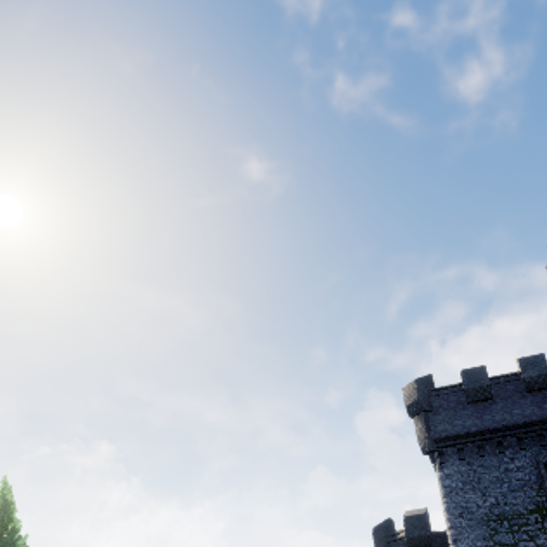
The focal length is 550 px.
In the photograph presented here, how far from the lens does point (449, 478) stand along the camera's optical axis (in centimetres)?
2654

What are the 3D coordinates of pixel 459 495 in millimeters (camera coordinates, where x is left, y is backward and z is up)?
(-9415, -25886, -11243)

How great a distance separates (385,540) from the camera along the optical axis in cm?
3172

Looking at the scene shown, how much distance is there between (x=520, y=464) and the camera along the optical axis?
25.6 meters

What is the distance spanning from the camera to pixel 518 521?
2419 centimetres

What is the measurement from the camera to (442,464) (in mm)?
27116

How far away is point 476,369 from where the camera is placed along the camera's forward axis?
28.2 meters

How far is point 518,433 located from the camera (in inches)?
1030

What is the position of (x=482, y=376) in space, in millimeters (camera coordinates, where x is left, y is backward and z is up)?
(-11105, -27855, -5543)

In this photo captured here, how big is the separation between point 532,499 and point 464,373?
278 inches

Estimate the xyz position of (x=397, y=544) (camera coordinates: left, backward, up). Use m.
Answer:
(-7.52, -30.95, -16.37)

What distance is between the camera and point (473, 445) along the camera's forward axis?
26957mm

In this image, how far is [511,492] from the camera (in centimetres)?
2502
